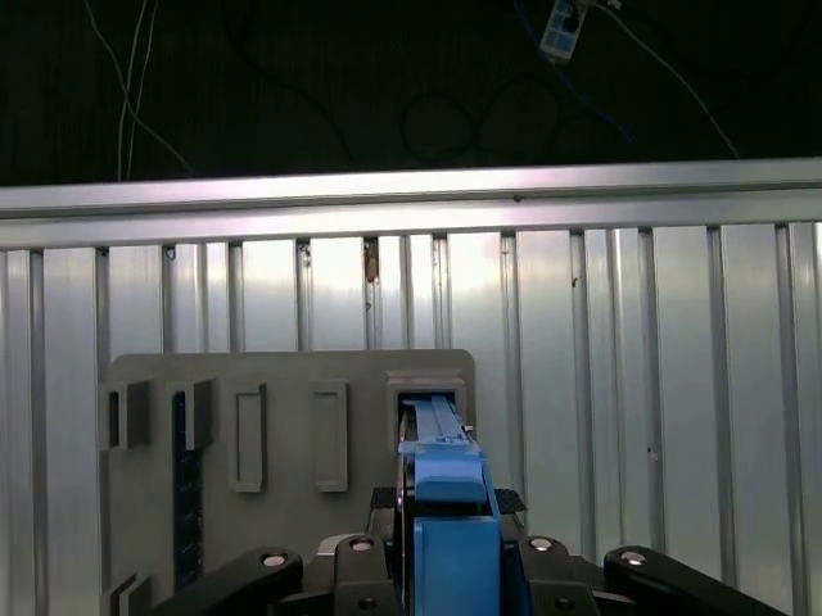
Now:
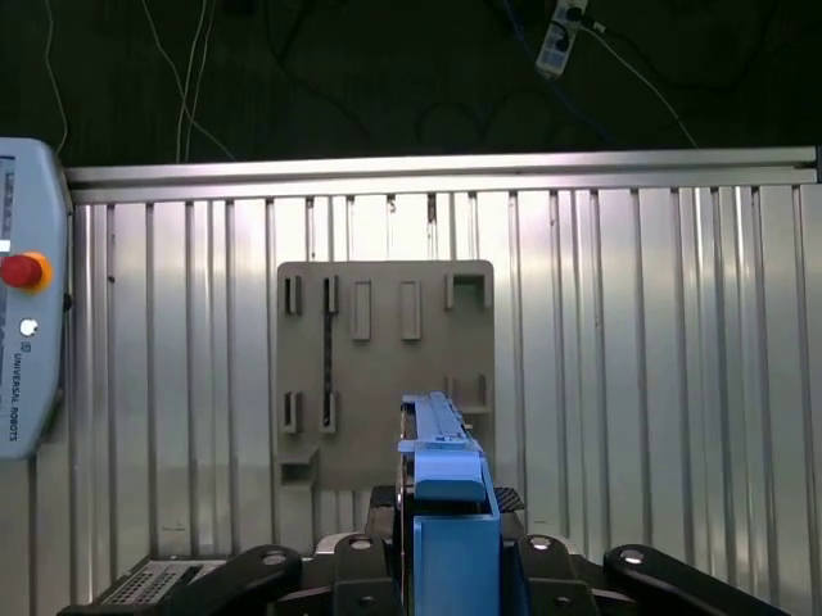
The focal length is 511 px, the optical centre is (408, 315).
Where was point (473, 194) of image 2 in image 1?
[441, 236]
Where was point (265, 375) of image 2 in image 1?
[94, 542]
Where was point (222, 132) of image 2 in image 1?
[172, 133]
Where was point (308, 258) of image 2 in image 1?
[166, 343]
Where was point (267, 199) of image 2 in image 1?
[99, 246]
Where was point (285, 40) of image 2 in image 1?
[244, 23]
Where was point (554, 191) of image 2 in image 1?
[578, 228]
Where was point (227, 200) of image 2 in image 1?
[35, 248]
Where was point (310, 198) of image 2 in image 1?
[170, 243]
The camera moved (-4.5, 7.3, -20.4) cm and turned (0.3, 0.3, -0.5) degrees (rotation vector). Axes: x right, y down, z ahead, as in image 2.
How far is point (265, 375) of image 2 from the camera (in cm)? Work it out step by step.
Match in image 1: (94, 542)
Lens distortion: small
Without the rotation = (94, 542) rotated by (-0.3, -0.3, 0.5) degrees = (88, 543)
Parallax in x = 88 − 265 = -177 px
Pixels from centre = 88 − 408 = -320 px
Depth = (focal length × move right − pixels from centre × move ahead) ÷ parallax = (511 × (-4.5) − (-320) × (-20.4)) ÷ (-177) = (-2299.5 − 6528) ÷ (-177) = -8827.5 ÷ (-177) = 49.9 cm
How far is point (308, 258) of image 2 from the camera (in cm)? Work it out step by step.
Match in image 1: (166, 343)
Lens distortion: small
Without the rotation = (166, 343) rotated by (-0.3, -0.3, 0.5) degrees = (162, 344)
Parallax in x = 162 − 308 = -146 px
Pixels from centre = 162 − 408 = -246 px
Depth = (focal length × move right − pixels from centre × move ahead) ÷ parallax = (511 × (-4.5) − (-246) × (-20.4)) ÷ (-146) = (-2299.5 − 5018.4) ÷ (-146) = -7317.9 ÷ (-146) = 50.1 cm
